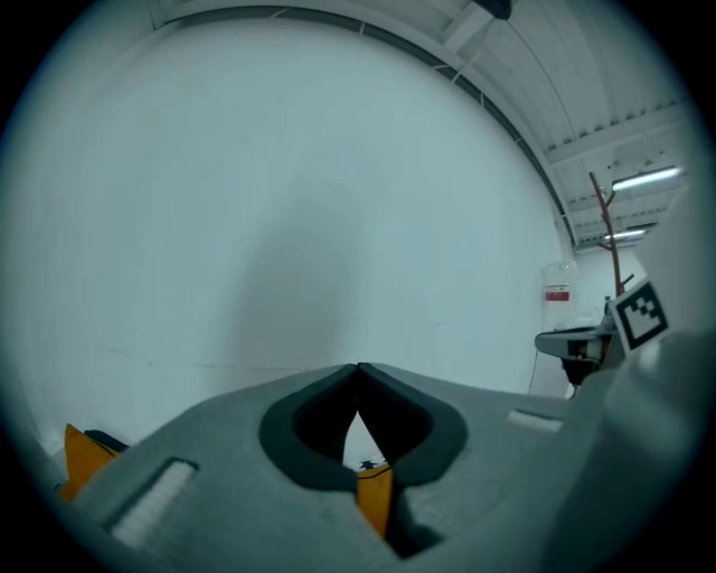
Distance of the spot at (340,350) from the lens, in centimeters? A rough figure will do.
32 centimeters
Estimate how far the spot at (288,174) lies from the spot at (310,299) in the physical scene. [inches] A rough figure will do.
10 inches
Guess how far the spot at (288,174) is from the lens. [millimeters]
299 millimeters
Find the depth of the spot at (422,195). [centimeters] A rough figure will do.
42 centimeters
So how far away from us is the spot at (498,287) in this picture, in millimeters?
544 millimeters
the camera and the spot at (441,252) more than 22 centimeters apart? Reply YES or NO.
YES
